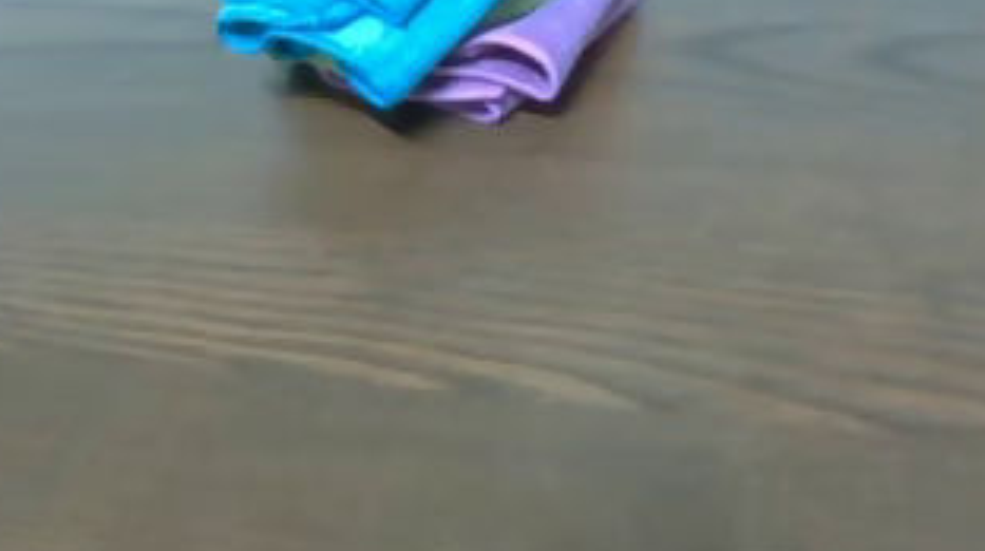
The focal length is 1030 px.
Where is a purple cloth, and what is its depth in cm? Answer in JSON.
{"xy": [514, 61], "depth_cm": 44.1}
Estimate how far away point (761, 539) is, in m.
0.287
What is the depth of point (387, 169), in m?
0.438
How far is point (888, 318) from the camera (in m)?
0.351
